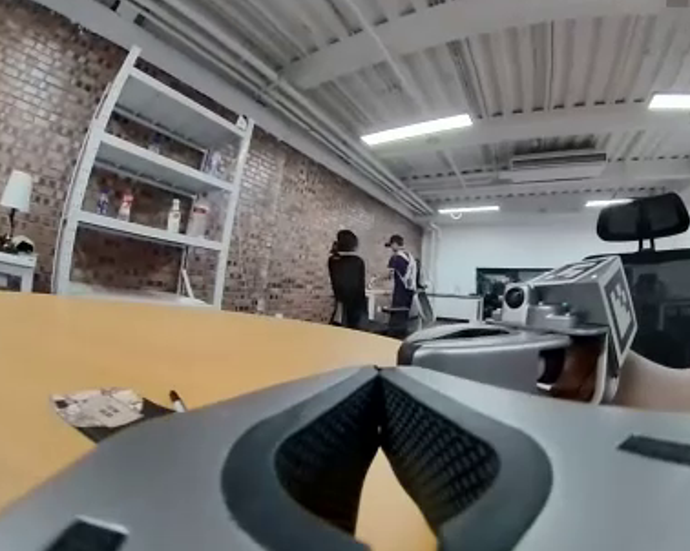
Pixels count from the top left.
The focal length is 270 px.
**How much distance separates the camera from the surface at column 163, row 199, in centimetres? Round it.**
It's roughly 192 cm from the lens.

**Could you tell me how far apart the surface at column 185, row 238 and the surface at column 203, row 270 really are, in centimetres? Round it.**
79 cm

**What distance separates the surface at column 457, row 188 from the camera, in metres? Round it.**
Its depth is about 4.44 m.

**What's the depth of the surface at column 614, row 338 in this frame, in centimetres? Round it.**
Estimated at 13 cm.

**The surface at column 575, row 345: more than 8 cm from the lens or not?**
yep

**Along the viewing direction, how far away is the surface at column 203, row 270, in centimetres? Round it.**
The camera is 228 cm from the surface at column 203, row 270.

